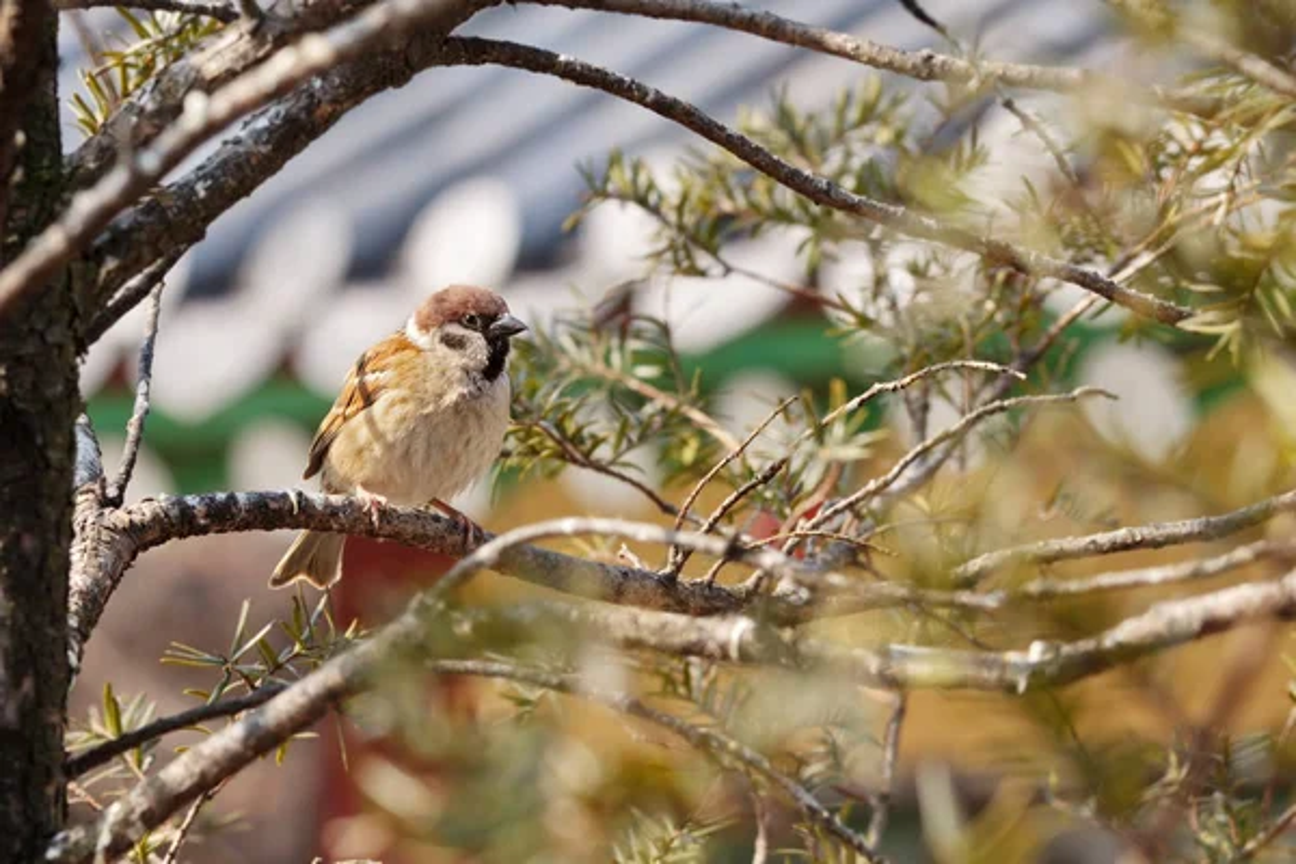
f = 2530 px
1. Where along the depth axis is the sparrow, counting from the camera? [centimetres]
85.2
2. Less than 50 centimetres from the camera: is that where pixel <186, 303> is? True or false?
false
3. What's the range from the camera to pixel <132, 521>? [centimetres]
52.8
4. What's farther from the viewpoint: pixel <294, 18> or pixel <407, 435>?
pixel <407, 435>
